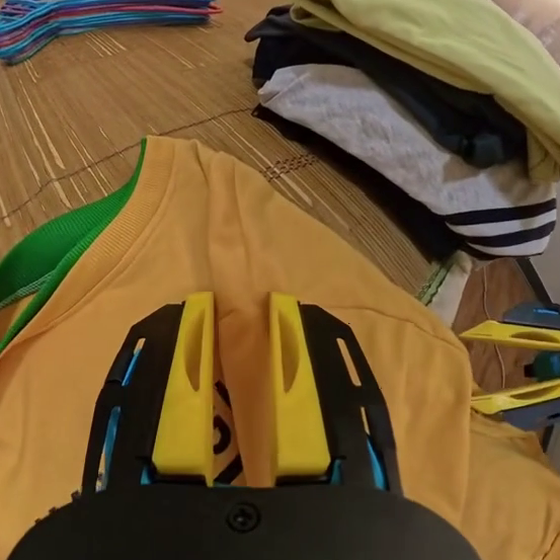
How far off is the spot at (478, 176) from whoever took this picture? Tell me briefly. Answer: That's 19.3 centimetres.
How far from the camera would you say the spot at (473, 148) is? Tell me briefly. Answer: Its depth is about 16.7 centimetres.
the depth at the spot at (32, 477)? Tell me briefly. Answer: The depth is 9.7 centimetres.
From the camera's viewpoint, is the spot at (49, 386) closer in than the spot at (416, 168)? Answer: yes
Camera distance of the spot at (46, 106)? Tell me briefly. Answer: It's 20.1 centimetres away.
